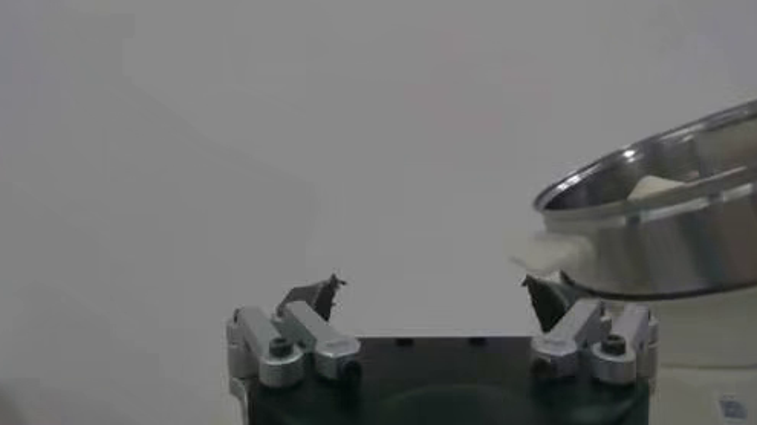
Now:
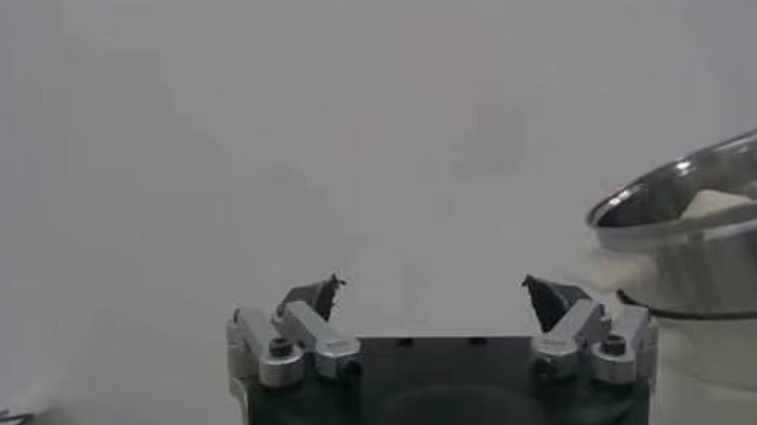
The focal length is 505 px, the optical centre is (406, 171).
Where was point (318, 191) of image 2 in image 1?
[273, 171]
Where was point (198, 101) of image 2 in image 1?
[148, 75]
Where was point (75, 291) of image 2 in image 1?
[15, 268]
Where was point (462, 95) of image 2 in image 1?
[421, 78]
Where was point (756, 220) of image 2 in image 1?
[688, 203]
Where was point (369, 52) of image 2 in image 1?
[328, 31]
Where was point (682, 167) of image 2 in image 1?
[629, 155]
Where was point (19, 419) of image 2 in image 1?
out of view
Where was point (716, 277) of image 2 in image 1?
[649, 258]
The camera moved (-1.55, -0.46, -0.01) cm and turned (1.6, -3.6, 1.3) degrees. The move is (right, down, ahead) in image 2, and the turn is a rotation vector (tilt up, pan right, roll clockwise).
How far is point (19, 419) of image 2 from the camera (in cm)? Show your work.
Match in image 1: out of view, so can't triangulate
Depth by eye ≈ 56.6 cm
